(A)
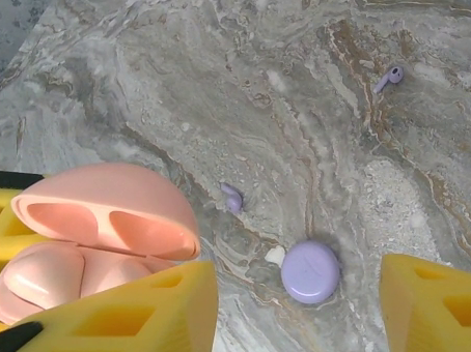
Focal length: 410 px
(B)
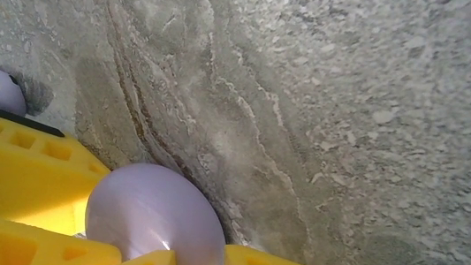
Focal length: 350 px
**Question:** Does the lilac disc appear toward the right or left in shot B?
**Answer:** Left

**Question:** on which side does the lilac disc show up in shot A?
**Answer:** Right

